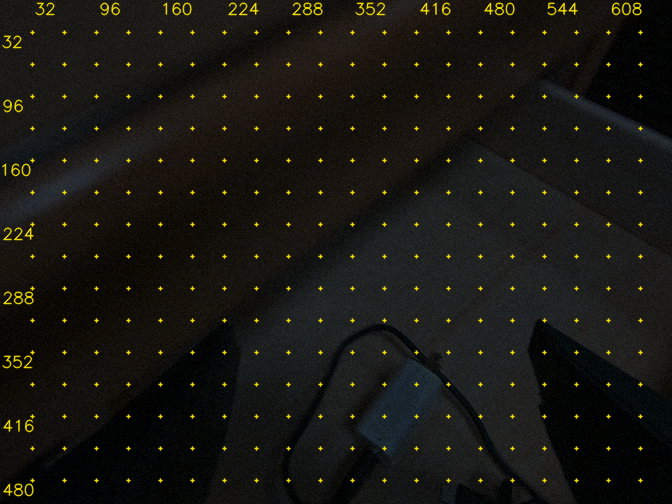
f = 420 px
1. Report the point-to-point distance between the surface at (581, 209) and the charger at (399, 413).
21.4 centimeters
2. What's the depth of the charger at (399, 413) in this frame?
21.8 centimeters
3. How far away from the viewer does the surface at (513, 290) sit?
28.0 centimeters
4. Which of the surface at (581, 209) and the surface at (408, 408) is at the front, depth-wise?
the surface at (408, 408)
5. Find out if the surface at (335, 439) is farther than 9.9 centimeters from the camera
yes
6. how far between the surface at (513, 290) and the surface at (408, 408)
11.7 centimeters
